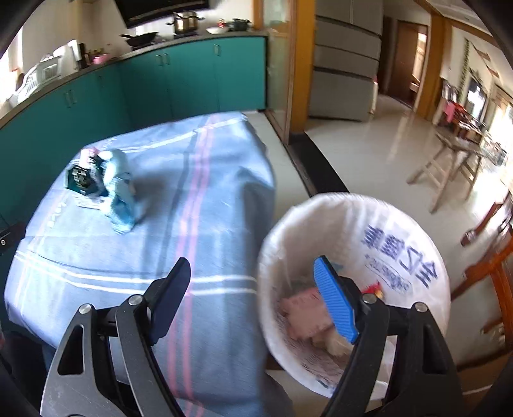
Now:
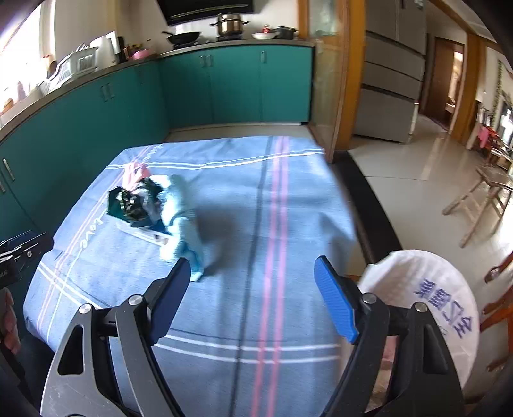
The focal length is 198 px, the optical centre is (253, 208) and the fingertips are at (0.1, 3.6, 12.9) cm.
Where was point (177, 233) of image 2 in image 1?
[113, 190]
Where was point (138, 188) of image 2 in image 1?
[88, 164]
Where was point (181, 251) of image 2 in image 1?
[116, 203]
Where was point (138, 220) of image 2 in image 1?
[88, 188]
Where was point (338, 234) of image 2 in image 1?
[253, 180]
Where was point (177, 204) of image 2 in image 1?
[115, 170]
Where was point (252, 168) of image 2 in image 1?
[184, 141]
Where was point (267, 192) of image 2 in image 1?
[193, 156]
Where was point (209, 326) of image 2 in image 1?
[135, 264]
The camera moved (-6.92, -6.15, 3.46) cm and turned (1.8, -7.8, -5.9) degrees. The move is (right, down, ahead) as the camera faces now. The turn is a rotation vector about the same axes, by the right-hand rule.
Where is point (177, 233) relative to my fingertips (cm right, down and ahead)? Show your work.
Match in image 1: (113, 190)
Lens distortion: too large to triangulate
Depth by eye: about 19.8 cm
Right of the camera: about -8.1 cm
Down from the camera: about 2.7 cm
From the fingertips = (right, down, depth) - fingertips = (-8.1, 2.7, 19.8) - (0.1, 3.6, 12.9) = (-8.2, -0.9, 6.9) cm
Would the fingertips close on that exact spot? no
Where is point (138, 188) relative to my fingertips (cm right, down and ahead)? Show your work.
Match in image 1: (88, 164)
Lens distortion: too large to triangulate
Depth by eye: about 22.3 cm
Right of the camera: about -14.9 cm
Down from the camera: about -2.5 cm
From the fingertips = (right, down, depth) - fingertips = (-14.9, -2.5, 22.3) - (0.1, 3.6, 12.9) = (-15.0, -6.1, 9.4) cm
Would the fingertips close on that exact spot? no
